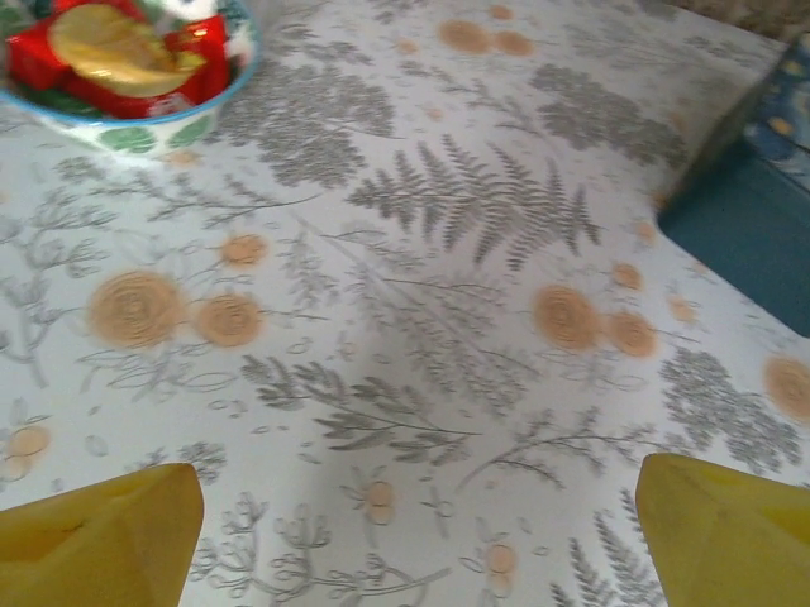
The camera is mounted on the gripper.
Would a 40 cm advance of the TCP along its approach vector fall short of the leaf-patterned bowl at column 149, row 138? Write 1 for yes and 0 for no. Answer: 0
Work out how far left or right the leaf-patterned bowl is from the claw. [centimeters] Reply in plain English. Answer: I'd say 11.9 cm to the left.
